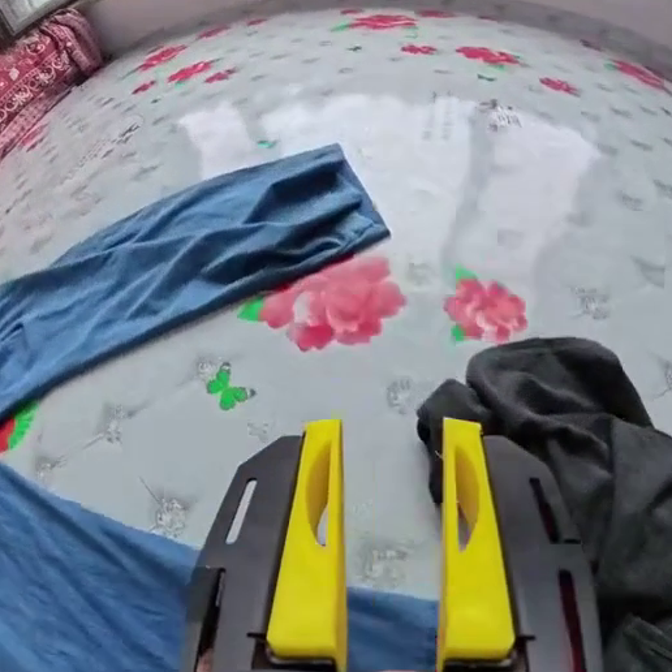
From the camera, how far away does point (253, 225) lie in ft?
1.113

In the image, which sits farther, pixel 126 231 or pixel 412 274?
pixel 126 231

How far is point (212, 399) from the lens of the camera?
0.277 metres

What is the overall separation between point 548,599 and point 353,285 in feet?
0.910

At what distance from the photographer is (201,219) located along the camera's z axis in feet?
1.247

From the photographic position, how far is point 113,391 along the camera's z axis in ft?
0.981

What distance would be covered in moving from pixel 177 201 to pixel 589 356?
1.468ft

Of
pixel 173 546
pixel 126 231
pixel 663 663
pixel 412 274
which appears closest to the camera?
pixel 663 663

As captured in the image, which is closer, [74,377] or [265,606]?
[265,606]

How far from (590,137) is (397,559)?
1.902 ft

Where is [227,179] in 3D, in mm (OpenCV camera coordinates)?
(-128, -189, 415)

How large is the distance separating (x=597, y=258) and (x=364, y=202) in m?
0.233

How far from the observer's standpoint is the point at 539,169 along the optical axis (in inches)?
14.60

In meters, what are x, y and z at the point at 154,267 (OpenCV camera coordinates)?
(-0.185, -0.077, 0.356)

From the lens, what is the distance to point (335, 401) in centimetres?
26.3

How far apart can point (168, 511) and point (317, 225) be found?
0.274 meters

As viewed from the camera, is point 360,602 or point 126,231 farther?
point 126,231

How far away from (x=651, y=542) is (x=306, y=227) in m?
0.354

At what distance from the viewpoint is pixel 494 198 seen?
1.142 feet

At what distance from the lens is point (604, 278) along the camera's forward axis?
0.936 feet

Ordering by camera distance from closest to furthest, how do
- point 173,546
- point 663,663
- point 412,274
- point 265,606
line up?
point 265,606 < point 663,663 < point 173,546 < point 412,274

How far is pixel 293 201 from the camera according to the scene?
37.2 cm

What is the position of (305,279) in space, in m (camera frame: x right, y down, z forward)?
(-0.027, -0.050, 0.321)
